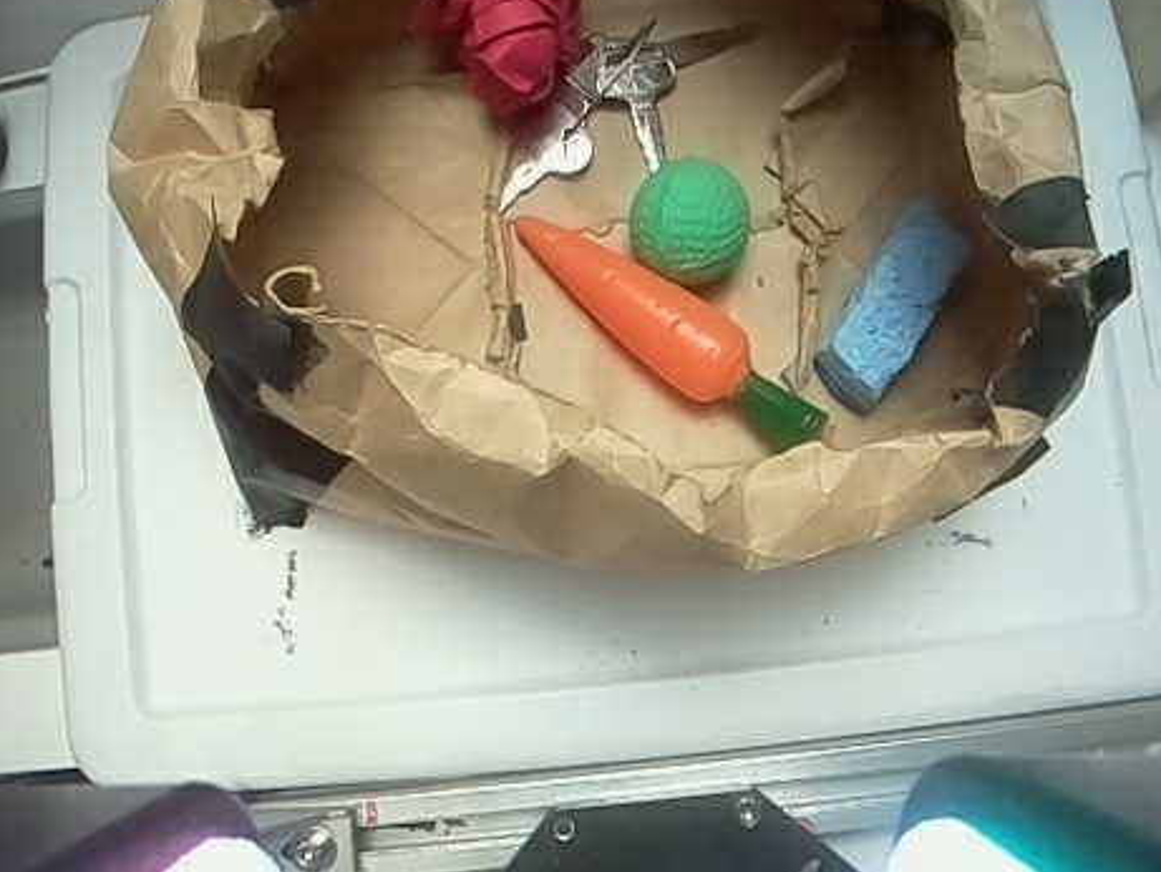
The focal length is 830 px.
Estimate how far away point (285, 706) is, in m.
0.286
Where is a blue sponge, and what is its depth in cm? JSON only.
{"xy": [887, 316], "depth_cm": 27.7}
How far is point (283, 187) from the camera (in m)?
0.303
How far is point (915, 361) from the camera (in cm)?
28.7
